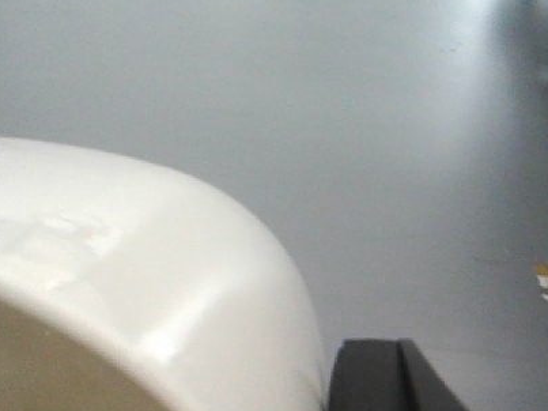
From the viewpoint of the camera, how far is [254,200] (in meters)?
1.605

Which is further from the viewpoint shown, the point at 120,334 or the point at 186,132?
the point at 186,132

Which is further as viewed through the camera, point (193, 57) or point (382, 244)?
point (193, 57)

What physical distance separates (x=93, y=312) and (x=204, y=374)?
16 millimetres

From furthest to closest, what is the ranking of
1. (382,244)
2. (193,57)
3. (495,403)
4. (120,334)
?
1. (193,57)
2. (382,244)
3. (495,403)
4. (120,334)

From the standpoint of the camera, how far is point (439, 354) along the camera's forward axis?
1.299m

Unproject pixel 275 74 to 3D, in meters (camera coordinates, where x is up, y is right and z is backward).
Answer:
(0.384, 0.005, -1.983)

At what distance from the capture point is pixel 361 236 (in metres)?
1.518

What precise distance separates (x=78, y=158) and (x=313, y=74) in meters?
1.912

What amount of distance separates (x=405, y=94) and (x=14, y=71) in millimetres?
1115

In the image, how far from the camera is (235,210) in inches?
4.97

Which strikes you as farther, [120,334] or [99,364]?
[99,364]

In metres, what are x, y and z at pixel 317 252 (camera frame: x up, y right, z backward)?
(-0.104, 0.096, -1.480)

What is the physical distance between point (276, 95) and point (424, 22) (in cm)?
64.2

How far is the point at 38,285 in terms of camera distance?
0.268 ft

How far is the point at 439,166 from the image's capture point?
5.547ft

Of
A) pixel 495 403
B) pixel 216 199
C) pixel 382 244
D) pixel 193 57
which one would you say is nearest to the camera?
pixel 216 199

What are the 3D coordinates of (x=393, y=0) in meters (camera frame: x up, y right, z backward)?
(0.703, 0.411, -2.304)

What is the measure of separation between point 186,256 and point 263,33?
6.946 feet

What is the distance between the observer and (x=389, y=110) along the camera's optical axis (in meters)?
1.856

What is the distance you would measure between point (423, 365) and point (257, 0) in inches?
90.77

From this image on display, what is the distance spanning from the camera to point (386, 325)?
134.2 centimetres

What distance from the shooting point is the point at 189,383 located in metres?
0.082
